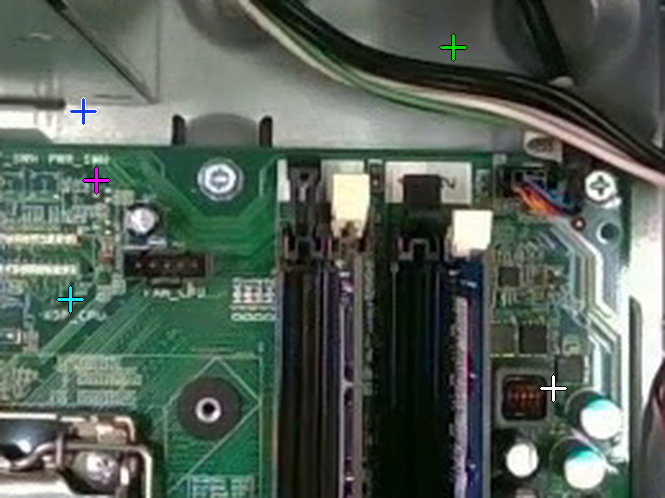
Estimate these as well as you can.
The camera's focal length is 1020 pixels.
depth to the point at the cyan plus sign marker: 0.192m
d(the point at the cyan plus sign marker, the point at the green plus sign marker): 0.090m
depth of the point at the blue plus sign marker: 0.196m
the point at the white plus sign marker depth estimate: 0.193m
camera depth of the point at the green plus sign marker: 0.204m
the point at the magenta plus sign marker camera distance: 0.192m
